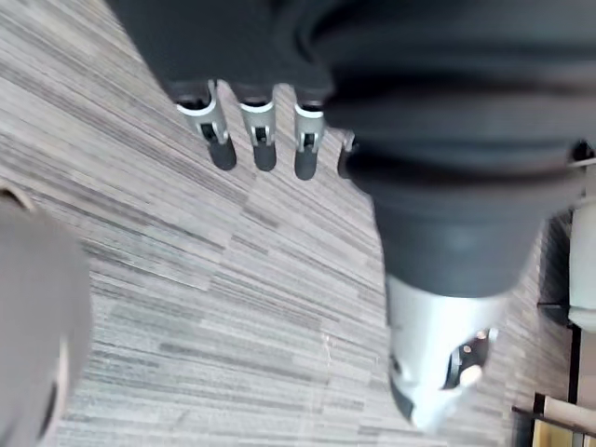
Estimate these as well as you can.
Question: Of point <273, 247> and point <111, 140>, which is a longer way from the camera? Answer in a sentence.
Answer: Comparing point <111, 140> and point <273, 247>, the more distant object is point <273, 247>.

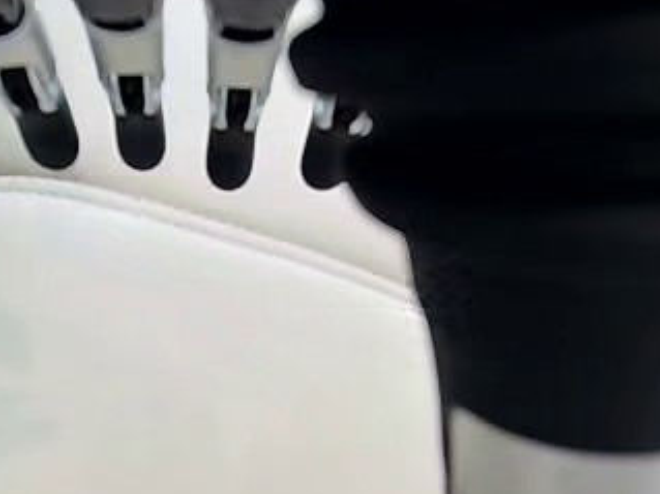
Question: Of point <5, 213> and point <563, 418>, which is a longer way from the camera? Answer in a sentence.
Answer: Comparing point <563, 418> and point <5, 213>, the more distant object is point <5, 213>.

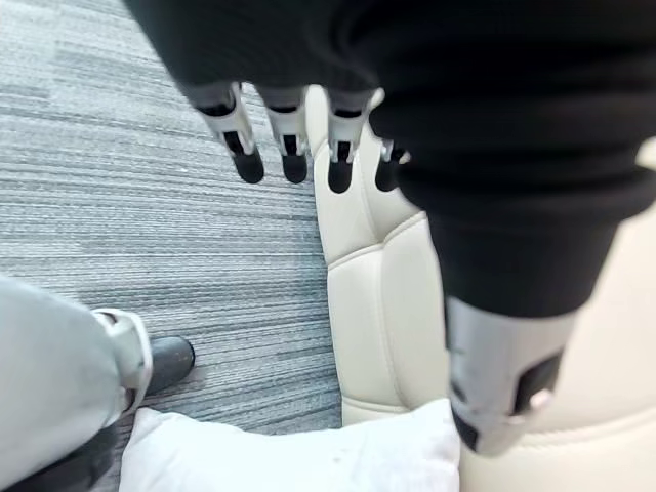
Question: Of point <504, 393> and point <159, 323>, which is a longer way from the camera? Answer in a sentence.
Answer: Comparing point <159, 323> and point <504, 393>, the more distant object is point <159, 323>.

